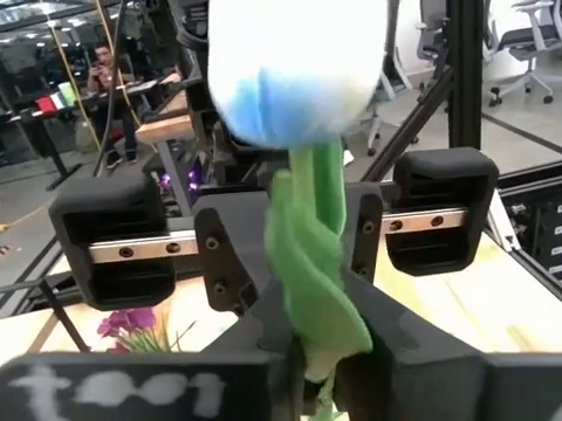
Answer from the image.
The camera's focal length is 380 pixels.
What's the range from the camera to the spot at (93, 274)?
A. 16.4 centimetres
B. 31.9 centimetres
A. 16.4 centimetres
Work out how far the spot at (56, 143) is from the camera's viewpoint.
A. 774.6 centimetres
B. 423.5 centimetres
B. 423.5 centimetres
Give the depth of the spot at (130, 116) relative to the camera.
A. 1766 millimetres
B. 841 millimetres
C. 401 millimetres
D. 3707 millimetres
D. 3707 millimetres
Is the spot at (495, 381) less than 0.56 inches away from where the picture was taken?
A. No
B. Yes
A. No
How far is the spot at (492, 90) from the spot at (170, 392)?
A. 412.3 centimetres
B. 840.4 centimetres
A. 412.3 centimetres
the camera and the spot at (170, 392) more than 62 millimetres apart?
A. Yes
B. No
B. No
